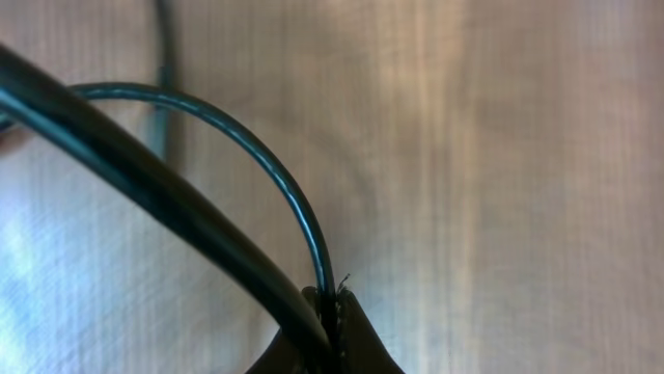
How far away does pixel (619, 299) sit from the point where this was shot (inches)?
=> about 6.5 in
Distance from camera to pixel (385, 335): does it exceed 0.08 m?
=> yes
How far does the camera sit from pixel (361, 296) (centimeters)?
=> about 13.5 cm
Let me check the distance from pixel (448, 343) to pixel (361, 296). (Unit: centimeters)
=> about 4.5 cm
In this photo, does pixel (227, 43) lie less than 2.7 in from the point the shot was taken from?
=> no
